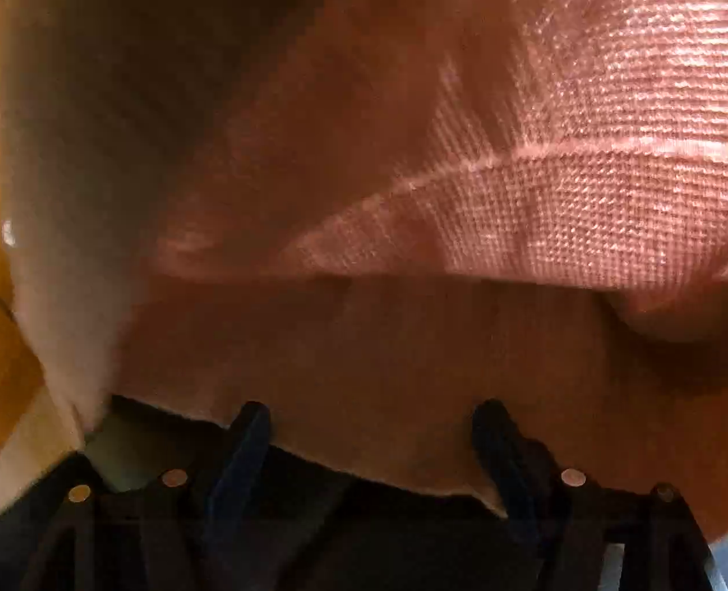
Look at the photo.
Input: Which is closer to the camera if you compare pixel (628, 525) and pixel (532, 474)?
a. pixel (628, 525) b. pixel (532, 474)
Output: a.
Input: Which is closer to the camera if you compare pixel (518, 458) and pixel (610, 510)?
a. pixel (610, 510) b. pixel (518, 458)
Output: a.
Input: Which is closer to the camera if you compare pixel (574, 550) and pixel (209, 476)?
a. pixel (209, 476) b. pixel (574, 550)
Output: b.
Input: How much distance separates the camera from pixel (183, 487)?
a. 11.6 centimetres b. 20.5 centimetres c. 6.5 centimetres
Output: c.
